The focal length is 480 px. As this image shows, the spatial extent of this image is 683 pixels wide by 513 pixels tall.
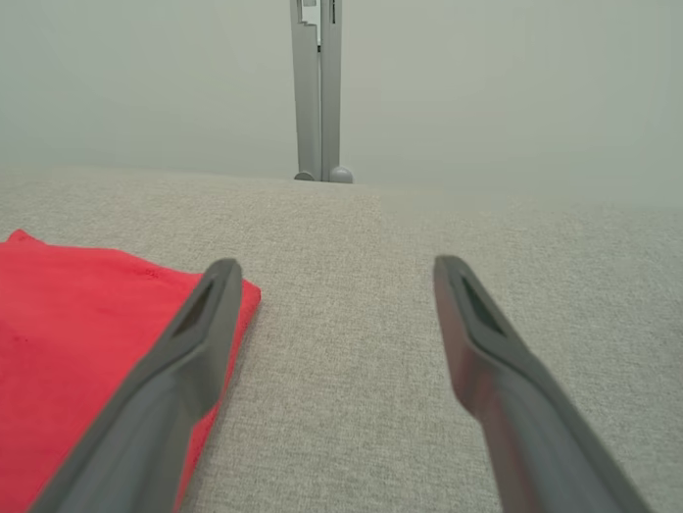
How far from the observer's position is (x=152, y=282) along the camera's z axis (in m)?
0.27

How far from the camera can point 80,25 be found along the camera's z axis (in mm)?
732

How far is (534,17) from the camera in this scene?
25.83 inches

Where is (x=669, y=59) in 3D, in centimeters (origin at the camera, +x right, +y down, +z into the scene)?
(44.9, -27.0, 65.9)

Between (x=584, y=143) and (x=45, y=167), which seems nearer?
(x=45, y=167)

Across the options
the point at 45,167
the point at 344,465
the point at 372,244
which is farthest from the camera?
the point at 45,167

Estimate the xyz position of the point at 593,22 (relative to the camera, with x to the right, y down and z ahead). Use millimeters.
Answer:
(342, -318, 650)

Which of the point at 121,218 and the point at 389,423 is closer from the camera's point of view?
the point at 389,423

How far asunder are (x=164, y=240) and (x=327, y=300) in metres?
0.15

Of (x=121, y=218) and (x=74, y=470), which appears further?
(x=121, y=218)

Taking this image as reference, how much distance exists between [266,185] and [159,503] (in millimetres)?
416

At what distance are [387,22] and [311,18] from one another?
11.2 centimetres

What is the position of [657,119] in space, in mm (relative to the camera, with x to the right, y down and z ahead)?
(457, -199, 705)

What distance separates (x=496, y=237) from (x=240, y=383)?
0.23m

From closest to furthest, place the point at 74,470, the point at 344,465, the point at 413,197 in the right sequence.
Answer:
1. the point at 74,470
2. the point at 344,465
3. the point at 413,197

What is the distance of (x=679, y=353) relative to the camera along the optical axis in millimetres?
287

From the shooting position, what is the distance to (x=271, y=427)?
0.774ft

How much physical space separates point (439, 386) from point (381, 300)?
72mm

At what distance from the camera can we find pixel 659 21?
63.7 centimetres

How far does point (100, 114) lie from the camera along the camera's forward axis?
0.81 metres

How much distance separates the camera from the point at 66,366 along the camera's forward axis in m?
0.22

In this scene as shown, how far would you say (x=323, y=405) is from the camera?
0.25 metres

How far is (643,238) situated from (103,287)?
40.3cm
